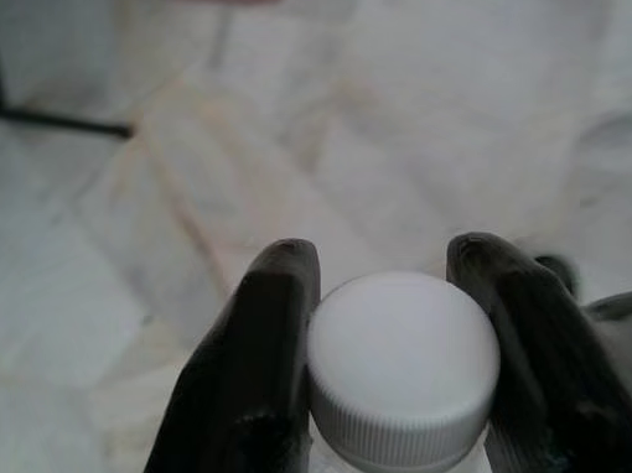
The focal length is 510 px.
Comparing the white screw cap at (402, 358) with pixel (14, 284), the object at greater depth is pixel (14, 284).
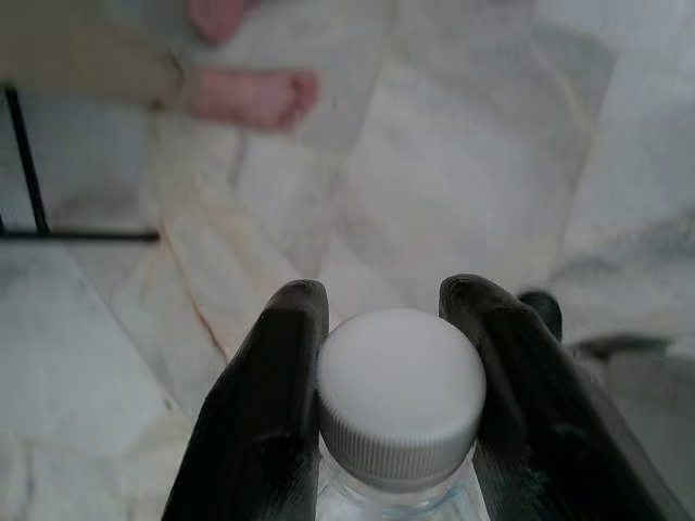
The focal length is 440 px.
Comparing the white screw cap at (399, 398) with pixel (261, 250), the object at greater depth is pixel (261, 250).
